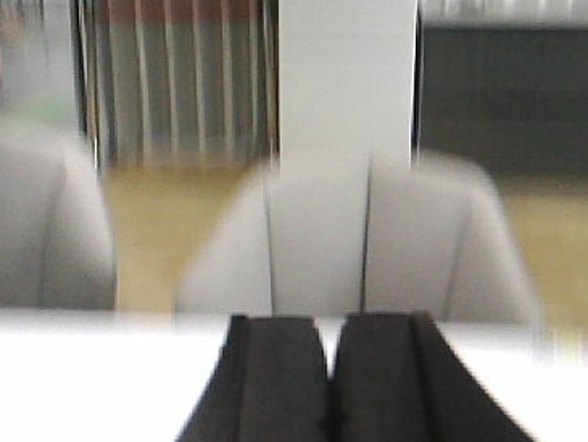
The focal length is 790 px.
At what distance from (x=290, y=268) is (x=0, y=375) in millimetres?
406

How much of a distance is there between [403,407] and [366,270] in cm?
105.6

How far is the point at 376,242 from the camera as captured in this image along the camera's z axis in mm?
1140

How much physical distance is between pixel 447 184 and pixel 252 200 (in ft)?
0.918

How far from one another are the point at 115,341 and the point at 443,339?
0.908 meters

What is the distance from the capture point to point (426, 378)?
10.1 cm

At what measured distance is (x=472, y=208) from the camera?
108.2 cm

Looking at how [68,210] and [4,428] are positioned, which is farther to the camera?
[68,210]

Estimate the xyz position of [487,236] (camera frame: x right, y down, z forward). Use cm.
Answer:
(25.8, 2.0, 105.7)

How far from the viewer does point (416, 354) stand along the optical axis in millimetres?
109

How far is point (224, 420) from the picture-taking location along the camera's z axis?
3.72 inches

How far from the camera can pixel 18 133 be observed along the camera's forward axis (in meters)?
1.330

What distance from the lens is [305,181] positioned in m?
1.152

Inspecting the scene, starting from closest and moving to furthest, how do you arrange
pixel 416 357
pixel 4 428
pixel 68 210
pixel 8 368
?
1. pixel 416 357
2. pixel 4 428
3. pixel 8 368
4. pixel 68 210

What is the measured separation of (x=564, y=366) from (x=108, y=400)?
506mm

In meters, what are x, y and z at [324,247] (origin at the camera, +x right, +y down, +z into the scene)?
(0.044, 0.038, 1.145)

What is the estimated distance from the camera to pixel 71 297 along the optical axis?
1.223 meters

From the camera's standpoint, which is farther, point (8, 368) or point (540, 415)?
point (8, 368)

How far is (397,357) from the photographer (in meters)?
0.109

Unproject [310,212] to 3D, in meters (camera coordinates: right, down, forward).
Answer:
(0.023, -0.013, 1.144)

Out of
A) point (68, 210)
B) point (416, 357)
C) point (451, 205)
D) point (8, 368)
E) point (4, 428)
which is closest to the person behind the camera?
point (416, 357)

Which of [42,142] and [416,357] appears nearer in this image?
[416,357]

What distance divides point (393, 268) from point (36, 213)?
1.874ft
